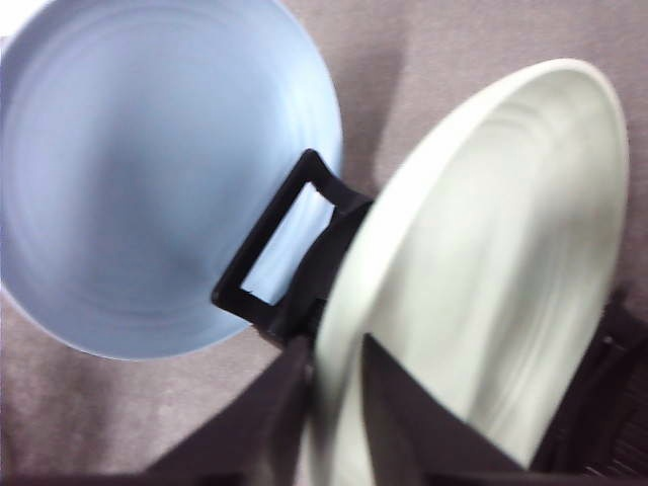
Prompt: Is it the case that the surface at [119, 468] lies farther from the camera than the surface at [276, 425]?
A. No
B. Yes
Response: B

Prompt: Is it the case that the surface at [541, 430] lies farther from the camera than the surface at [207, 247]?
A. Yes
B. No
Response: B

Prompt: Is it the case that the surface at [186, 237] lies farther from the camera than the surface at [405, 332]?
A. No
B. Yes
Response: B

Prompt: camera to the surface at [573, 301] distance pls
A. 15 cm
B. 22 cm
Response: B

